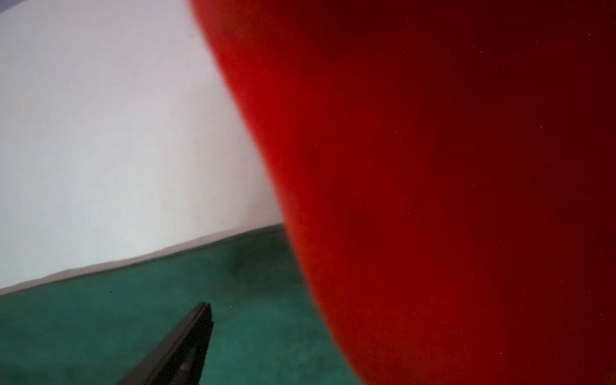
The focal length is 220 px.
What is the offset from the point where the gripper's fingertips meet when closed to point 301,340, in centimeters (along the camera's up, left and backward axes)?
(-2.1, -0.3, -1.6)

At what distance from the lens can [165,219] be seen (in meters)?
0.12

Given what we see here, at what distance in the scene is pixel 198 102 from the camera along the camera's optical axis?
0.399 ft

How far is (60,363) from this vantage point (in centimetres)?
13.1

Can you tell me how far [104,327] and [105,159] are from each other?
0.306 ft

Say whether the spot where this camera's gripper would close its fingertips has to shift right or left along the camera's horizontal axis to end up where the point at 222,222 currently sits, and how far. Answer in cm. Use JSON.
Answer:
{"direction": "left", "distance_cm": 4.0}

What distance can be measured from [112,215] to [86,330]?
6.7cm

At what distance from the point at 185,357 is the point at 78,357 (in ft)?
0.38

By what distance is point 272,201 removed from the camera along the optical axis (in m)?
0.12

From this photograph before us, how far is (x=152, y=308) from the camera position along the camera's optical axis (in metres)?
0.12

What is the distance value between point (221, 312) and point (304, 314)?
0.04 m

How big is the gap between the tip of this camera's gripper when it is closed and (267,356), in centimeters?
3.9

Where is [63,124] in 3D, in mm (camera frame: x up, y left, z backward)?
(39, 145, -134)

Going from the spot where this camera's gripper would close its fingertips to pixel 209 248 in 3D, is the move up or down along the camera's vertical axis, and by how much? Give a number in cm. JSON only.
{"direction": "up", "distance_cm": 2.1}

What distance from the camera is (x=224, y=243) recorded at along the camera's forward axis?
0.12m

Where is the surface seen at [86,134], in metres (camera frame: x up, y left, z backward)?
(0.033, 0.128, -0.132)

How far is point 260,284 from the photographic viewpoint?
114 mm

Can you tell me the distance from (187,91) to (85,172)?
0.261 feet

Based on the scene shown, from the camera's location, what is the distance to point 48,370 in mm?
133

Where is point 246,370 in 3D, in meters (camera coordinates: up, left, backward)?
(-0.089, 0.026, -0.114)

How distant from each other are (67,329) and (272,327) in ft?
0.42

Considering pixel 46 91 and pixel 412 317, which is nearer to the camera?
pixel 412 317

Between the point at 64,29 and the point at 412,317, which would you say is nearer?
the point at 412,317

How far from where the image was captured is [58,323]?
0.13 m
